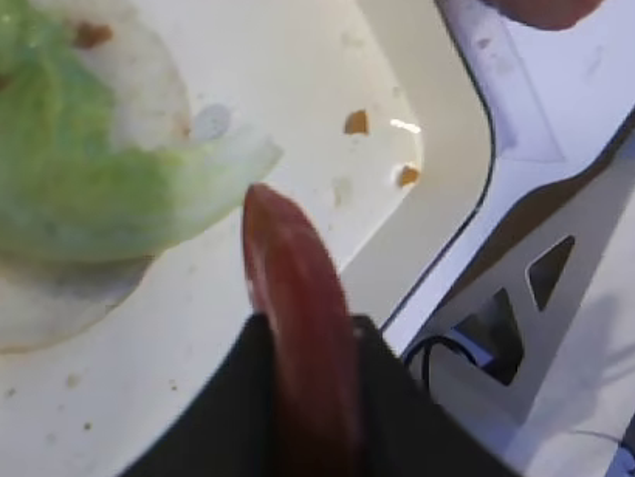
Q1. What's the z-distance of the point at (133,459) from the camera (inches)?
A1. ~8.8 inches

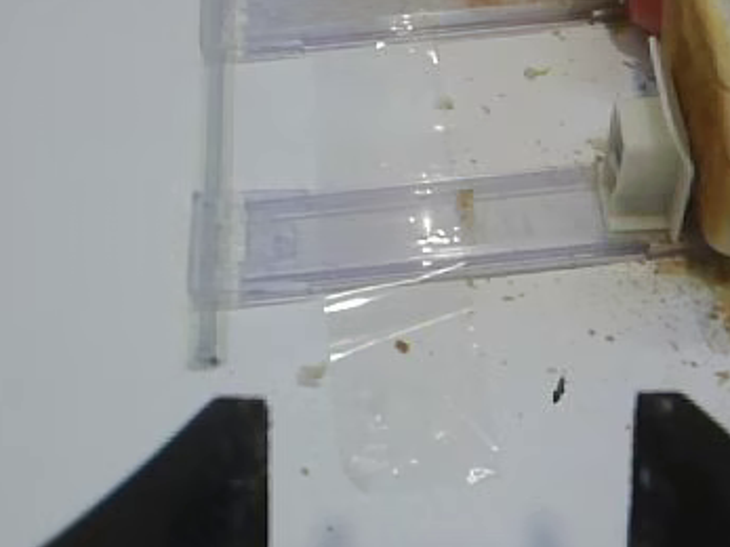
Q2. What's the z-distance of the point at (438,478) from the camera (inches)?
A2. ~11.3 inches

